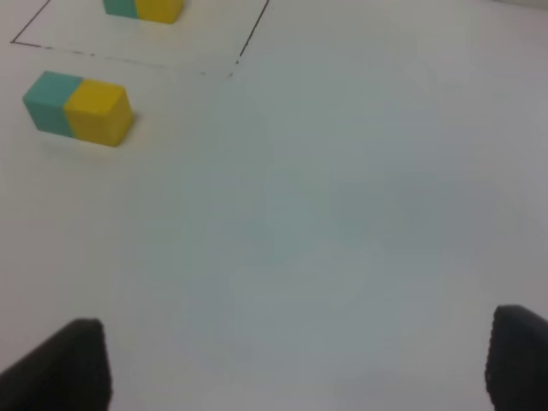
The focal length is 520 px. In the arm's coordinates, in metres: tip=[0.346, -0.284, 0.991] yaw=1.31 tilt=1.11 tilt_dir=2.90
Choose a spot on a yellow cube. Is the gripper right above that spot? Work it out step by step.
Yellow cube: pixel (98, 109)
Where the gripper would land: below the image
Offset right in the image ~ -0.150 m
Offset up in the image ~ 0.305 m
Image right, in the arm's axes = (cos(yaw), sin(yaw)) = (cos(1.31), sin(1.31)) = (0.258, 0.966)
Image up, in the arm's axes = (-sin(yaw), cos(yaw)) = (-0.966, 0.258)
Move = offset right * image right + offset up * image up = -0.150 * (0.258, 0.966) + 0.305 * (-0.966, 0.258) = (-0.333, -0.066) m
Target = tip + move = (0.346, -0.284) + (-0.333, -0.066) = (0.013, -0.350) m
Distance to move = sqrt((-0.333)**2 + (-0.066)**2) = 0.339 m
Lined up (within 0.02 m)? 0.339 >= 0.02, so no
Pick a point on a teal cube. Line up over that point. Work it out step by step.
Teal cube: pixel (48, 94)
Where the gripper would land: below the image
Offset right in the image ~ -0.196 m
Offset up in the image ~ 0.322 m
Image right, in the arm's axes = (cos(yaw), sin(yaw)) = (cos(1.31), sin(1.31)) = (0.258, 0.966)
Image up, in the arm's axes = (-sin(yaw), cos(yaw)) = (-0.966, 0.258)
Move = offset right * image right + offset up * image up = -0.196 * (0.258, 0.966) + 0.322 * (-0.966, 0.258) = (-0.362, -0.106) m
Target = tip + move = (0.346, -0.284) + (-0.362, -0.106) = (-0.016, -0.390) m
Distance to move = sqrt((-0.362)**2 + (-0.106)**2) = 0.377 m
Lined up already (within 0.02 m)? 0.377 >= 0.02, so no
